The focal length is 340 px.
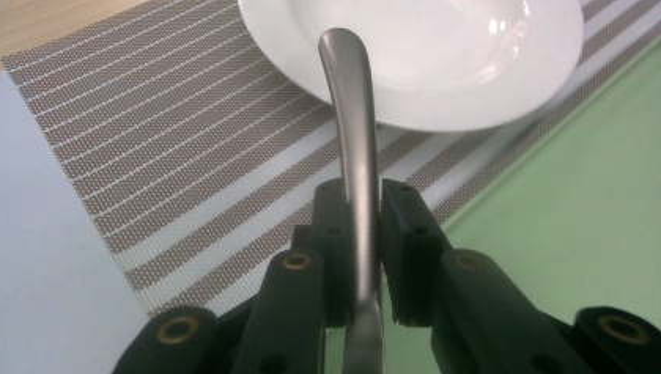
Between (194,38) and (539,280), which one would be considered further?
(194,38)

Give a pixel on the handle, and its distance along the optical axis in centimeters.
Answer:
(353, 140), 10.0 centimeters

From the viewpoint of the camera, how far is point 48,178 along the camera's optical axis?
0.571 ft

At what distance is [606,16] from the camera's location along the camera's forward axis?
0.859ft

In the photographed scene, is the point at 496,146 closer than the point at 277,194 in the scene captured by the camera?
No

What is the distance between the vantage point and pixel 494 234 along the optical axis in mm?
180

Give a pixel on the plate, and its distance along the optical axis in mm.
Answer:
[436, 69], 217 mm

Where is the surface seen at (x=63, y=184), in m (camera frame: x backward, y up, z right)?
(-0.174, 0.001, -0.138)

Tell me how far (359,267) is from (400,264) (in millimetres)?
16

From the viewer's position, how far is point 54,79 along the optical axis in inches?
7.83

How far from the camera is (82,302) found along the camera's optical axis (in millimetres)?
152

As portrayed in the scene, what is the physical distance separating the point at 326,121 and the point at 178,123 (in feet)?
0.28

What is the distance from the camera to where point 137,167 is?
181mm

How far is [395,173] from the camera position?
0.632 ft

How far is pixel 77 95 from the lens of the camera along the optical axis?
19.6 cm

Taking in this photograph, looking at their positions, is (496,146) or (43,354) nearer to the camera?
(43,354)

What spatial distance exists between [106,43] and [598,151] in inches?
12.36

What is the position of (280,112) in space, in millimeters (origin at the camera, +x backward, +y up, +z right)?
(-204, 45, -30)

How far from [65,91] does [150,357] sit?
211 mm
